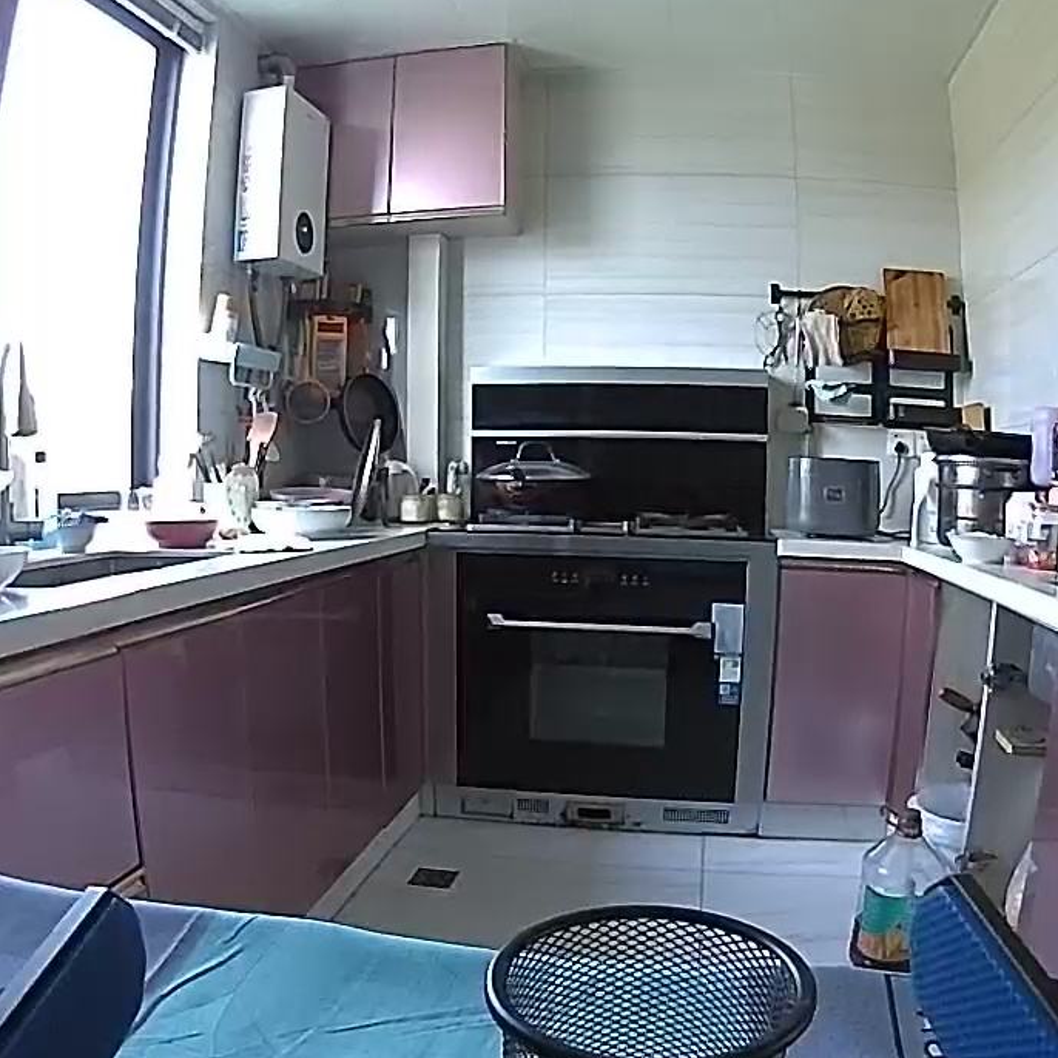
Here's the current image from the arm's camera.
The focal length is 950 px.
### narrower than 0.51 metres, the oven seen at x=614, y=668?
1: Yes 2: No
2

